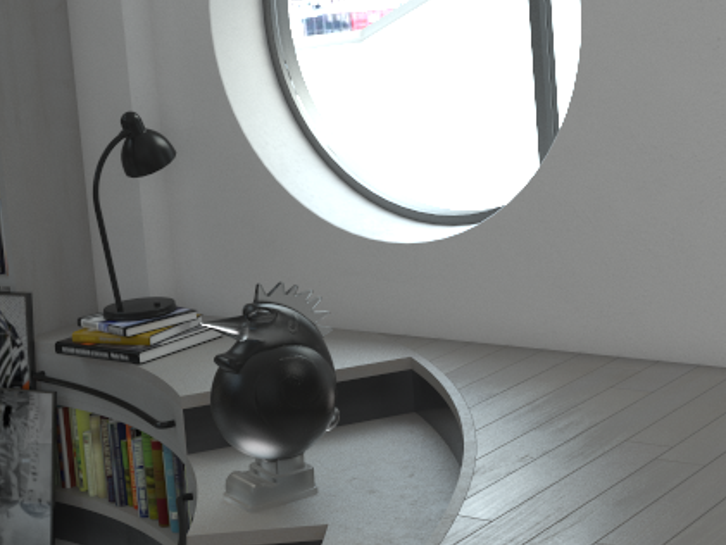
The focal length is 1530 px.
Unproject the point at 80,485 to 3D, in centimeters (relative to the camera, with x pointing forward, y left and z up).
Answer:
(540, 94, -71)

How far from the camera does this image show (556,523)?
10.6ft

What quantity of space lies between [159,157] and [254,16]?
0.67m

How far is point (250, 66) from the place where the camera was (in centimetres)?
535

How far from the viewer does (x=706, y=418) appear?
3807 millimetres

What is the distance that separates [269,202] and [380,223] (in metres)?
0.39

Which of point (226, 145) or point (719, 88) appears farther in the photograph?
point (226, 145)

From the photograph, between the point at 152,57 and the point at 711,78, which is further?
the point at 152,57

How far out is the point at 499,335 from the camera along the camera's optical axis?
4715 millimetres

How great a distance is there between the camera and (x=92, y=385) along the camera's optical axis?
5.18 meters

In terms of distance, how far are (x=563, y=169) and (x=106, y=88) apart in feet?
5.89

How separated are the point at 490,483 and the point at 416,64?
21681mm

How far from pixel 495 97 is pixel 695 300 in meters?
20.6

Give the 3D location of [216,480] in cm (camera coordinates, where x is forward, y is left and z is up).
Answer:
(428, 39, -56)

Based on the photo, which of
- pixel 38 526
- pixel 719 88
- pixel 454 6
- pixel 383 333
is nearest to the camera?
pixel 719 88

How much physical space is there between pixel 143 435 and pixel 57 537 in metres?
0.71

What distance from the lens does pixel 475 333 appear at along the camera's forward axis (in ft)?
15.7

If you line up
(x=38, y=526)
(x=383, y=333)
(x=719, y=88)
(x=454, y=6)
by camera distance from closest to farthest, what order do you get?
(x=719, y=88), (x=383, y=333), (x=38, y=526), (x=454, y=6)

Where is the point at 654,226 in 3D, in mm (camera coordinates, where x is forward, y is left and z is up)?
(4287, -825, 127)

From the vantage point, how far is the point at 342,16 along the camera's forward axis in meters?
34.7

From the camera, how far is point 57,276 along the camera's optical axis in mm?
5506

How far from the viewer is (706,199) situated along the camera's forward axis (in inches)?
164

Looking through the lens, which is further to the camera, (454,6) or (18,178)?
(454,6)
